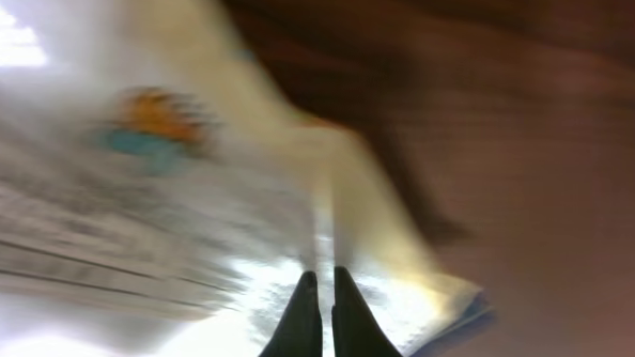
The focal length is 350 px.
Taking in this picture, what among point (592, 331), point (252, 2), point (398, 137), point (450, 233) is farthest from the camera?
point (592, 331)

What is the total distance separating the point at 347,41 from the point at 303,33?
0.047 ft

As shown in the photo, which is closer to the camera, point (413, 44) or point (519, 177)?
point (413, 44)

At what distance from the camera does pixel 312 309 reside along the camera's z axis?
0.234 ft

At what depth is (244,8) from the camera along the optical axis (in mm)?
97

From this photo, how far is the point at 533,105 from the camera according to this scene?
0.425ft

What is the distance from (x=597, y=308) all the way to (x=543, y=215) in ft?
0.28

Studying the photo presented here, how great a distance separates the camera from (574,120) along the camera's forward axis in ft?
0.45

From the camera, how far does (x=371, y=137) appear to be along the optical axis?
122 millimetres

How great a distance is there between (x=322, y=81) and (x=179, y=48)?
1.71 inches

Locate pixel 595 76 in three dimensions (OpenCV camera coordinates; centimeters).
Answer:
(10.5, -3.8, 12.9)

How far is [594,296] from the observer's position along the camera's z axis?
0.613 feet

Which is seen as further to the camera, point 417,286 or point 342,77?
point 417,286

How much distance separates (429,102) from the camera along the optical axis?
12.0cm

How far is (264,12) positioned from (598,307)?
0.23m

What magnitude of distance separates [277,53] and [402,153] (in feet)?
0.19

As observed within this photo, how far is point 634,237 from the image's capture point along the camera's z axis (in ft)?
0.57

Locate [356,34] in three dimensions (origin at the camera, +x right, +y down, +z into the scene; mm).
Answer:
(12, -44, 106)

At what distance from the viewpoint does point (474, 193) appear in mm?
142

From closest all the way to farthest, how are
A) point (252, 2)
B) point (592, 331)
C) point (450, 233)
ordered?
point (252, 2) → point (450, 233) → point (592, 331)

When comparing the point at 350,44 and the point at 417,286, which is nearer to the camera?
the point at 350,44

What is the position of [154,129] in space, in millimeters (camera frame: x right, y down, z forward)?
(-51, -15, 107)

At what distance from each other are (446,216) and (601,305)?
0.412 ft
